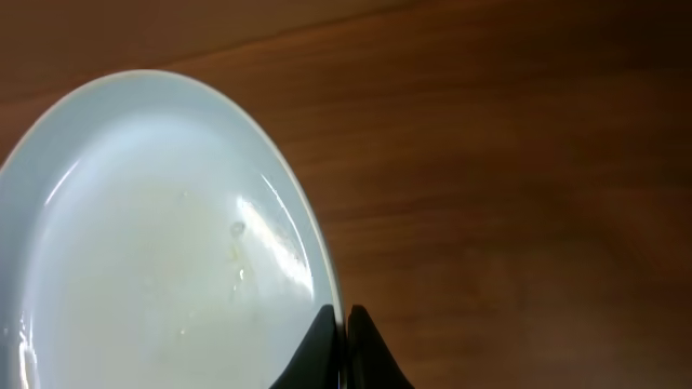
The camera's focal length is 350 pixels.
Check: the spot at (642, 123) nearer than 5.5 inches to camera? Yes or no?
No

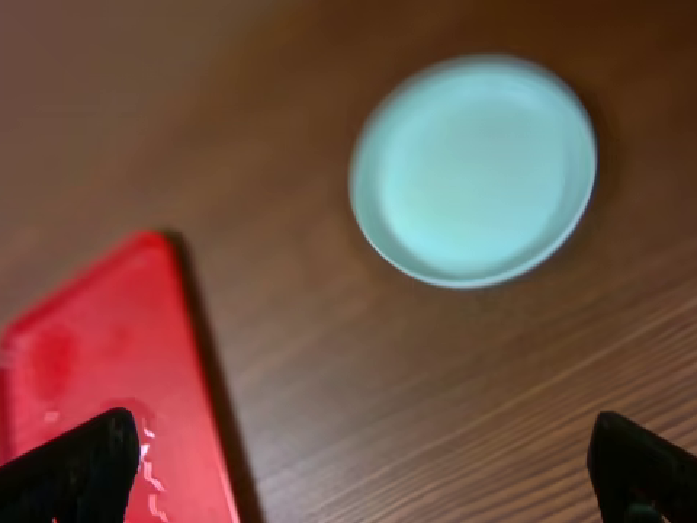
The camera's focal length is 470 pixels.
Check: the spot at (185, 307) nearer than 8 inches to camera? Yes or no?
No

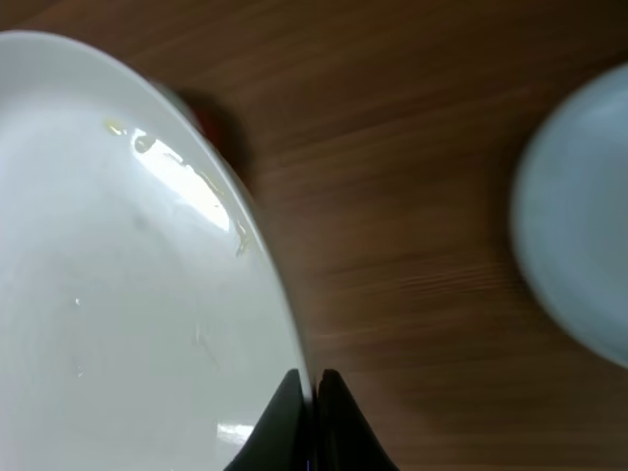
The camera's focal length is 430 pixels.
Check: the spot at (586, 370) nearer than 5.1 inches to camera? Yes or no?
No

